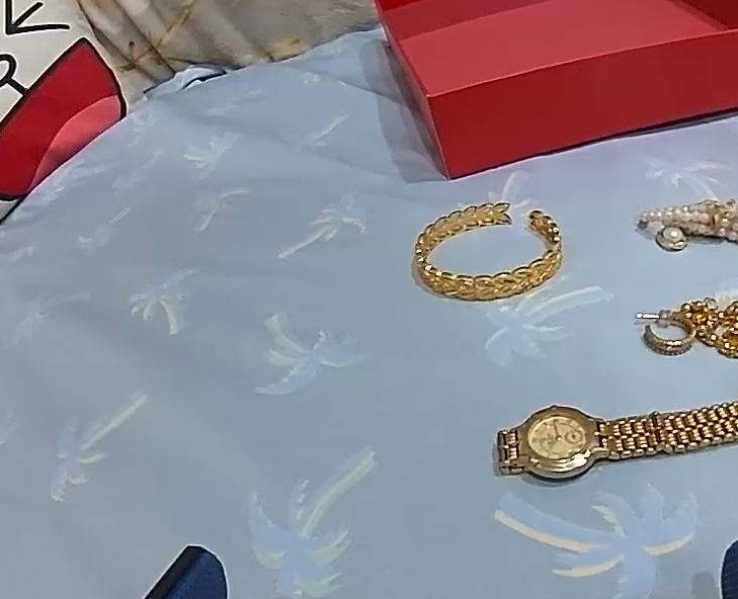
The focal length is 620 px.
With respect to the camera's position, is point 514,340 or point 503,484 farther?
point 514,340

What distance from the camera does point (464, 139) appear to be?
30.0 centimetres

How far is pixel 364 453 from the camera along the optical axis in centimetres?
18.1

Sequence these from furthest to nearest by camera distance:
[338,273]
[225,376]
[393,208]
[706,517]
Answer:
[393,208] > [338,273] > [225,376] > [706,517]

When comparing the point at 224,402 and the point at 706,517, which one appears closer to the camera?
the point at 706,517

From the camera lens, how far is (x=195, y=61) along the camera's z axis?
63.4 cm

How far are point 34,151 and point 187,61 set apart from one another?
0.688ft

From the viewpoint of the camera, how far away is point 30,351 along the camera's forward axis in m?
0.290

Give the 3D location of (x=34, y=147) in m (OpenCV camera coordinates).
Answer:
(-0.309, -0.143, 0.501)

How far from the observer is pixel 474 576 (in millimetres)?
139

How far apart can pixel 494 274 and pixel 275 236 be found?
0.397 feet

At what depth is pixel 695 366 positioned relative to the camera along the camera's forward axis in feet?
0.567

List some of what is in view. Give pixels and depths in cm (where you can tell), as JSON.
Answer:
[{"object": "empty red box", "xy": [601, 53]}, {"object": "gold bangle", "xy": [487, 252]}, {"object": "gold watch", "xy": [632, 434], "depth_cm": 15.7}]

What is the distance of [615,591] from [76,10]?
0.690 m

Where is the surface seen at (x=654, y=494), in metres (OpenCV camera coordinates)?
(0.073, 0.050, 0.142)

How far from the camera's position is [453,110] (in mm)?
290

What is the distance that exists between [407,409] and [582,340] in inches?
2.44

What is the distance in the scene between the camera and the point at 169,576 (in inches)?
3.91
